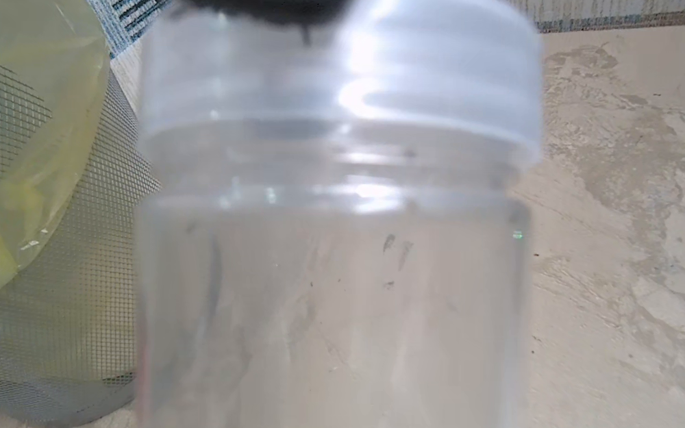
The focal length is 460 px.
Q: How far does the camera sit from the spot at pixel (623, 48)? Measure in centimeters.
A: Depth: 48.4 centimeters.
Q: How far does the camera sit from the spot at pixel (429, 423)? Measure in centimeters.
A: Depth: 5.9 centimeters.
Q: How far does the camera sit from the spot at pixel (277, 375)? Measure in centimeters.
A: Depth: 5.5 centimeters.
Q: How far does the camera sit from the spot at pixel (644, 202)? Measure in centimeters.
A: Depth: 35.6 centimeters.
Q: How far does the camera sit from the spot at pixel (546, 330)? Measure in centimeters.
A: Depth: 30.5 centimeters.
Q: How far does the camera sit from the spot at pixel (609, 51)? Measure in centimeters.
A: Depth: 48.7 centimeters.
